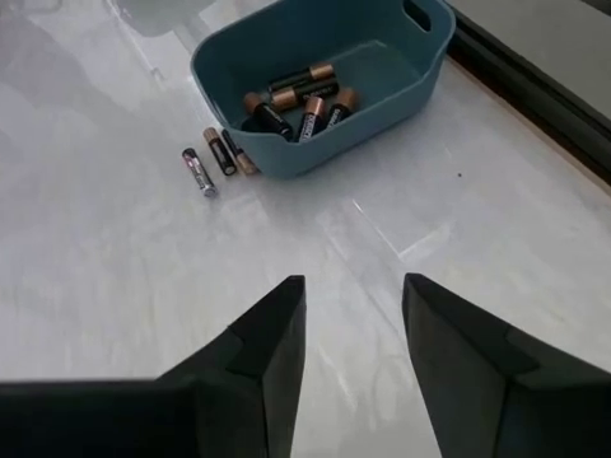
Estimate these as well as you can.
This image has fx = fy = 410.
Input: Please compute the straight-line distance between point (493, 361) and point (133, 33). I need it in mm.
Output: 446 mm
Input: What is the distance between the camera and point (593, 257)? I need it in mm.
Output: 229 mm
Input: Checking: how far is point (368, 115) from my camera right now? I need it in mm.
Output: 258 mm
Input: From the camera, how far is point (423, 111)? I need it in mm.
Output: 295 mm
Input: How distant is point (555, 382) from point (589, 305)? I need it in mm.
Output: 205 mm
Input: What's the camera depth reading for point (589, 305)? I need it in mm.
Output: 218 mm
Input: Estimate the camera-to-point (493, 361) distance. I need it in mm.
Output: 62 mm
